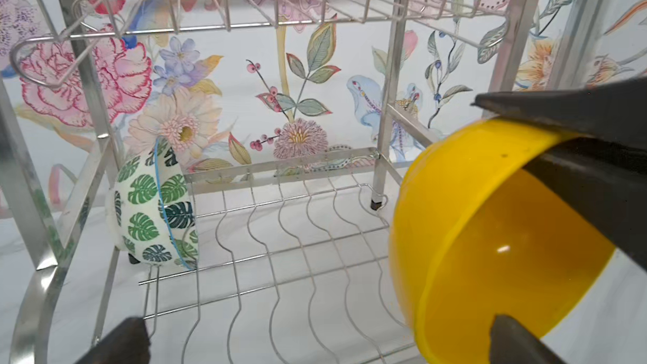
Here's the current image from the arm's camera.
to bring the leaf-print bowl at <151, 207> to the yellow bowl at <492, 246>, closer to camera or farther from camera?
closer
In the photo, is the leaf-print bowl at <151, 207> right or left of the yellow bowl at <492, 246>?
left
